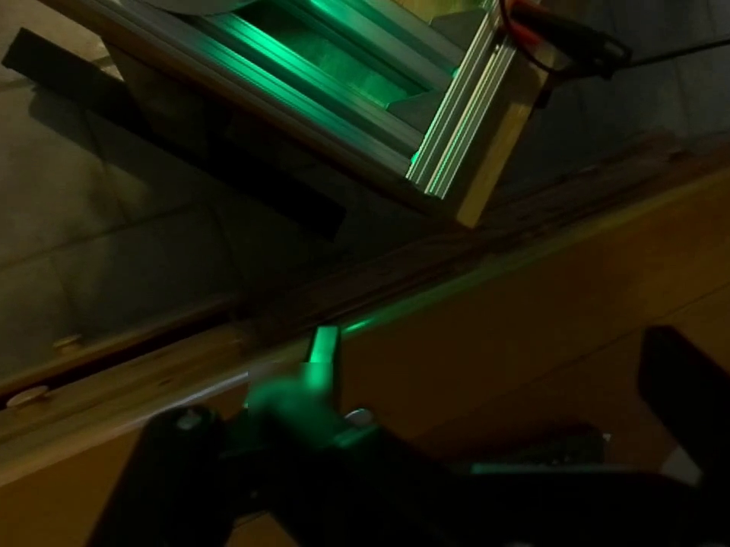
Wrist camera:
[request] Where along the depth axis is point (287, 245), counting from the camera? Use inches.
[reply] Its depth is about 48.8 inches.
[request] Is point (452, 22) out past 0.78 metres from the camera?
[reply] no
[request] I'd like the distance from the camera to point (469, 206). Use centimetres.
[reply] Maybe 47.6 centimetres.
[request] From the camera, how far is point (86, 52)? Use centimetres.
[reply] 112.4 centimetres or so.
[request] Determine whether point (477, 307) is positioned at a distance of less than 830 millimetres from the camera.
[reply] yes
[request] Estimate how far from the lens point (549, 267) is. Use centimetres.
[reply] 38.3 centimetres, roughly.
